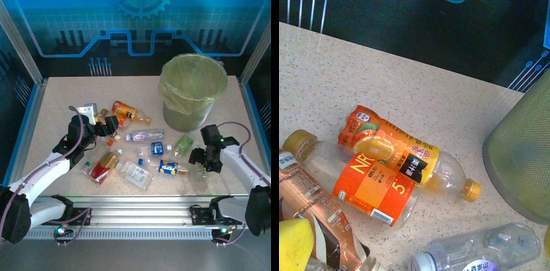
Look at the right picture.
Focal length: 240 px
Teleop check — nudging the hand 50 millimeters forward, would it still be short of the brown bottle @ <303, 213>?
(A) No (B) Yes
Answer: B
I need to know whether the orange-labelled bottle @ <378, 188> is less than 68 millimeters from the hand's fingertips.
(A) No (B) Yes
Answer: A
Looking at the gripper, is the juice bottle @ <406, 158> off to its left or its right?
(A) right (B) left
Answer: B
How far is the brown bottle @ <303, 213> laterally from where the fingertips are?
(A) left by 109 millimeters (B) right by 109 millimeters
Answer: A
how much further forward from fingertips to the juice bottle @ <406, 158>
(A) 97 millimeters (B) 25 millimeters (C) 50 millimeters (D) 191 millimeters
Answer: D
